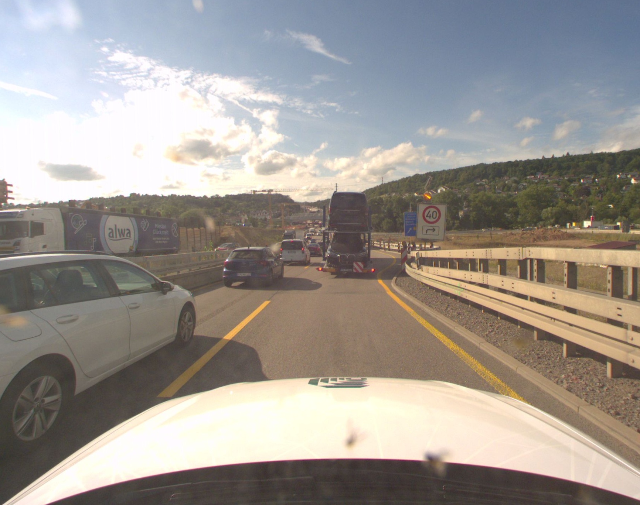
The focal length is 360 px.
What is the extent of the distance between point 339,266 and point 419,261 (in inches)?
253

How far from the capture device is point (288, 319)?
24.5 feet

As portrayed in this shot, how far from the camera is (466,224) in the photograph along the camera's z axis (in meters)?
15.1

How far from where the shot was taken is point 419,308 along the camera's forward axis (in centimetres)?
835

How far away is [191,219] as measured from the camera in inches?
2442

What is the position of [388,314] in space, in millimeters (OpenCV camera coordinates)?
(1483, 1314, 7703)

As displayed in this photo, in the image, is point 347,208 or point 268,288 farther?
point 347,208

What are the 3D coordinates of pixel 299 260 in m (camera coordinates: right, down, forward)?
(-1.34, 0.50, 24.30)

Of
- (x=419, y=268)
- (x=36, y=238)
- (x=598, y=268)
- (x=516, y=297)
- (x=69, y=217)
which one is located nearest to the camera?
(x=516, y=297)

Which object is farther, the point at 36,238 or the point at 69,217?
the point at 69,217

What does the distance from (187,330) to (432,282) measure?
6072mm

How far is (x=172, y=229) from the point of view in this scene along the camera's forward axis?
3525 centimetres

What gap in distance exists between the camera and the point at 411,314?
7.55m

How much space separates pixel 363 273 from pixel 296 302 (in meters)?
6.47

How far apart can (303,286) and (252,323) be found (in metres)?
5.83

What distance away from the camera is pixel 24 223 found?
21026mm

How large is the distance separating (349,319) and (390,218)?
9.84m

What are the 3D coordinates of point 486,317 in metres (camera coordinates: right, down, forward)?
(3.11, 1.19, 6.58)

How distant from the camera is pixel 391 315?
24.9 ft

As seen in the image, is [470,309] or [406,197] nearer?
[470,309]

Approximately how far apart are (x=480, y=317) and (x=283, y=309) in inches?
171

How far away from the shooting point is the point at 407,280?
14105mm

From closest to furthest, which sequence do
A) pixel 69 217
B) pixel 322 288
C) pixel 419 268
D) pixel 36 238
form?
pixel 419 268 → pixel 322 288 → pixel 36 238 → pixel 69 217
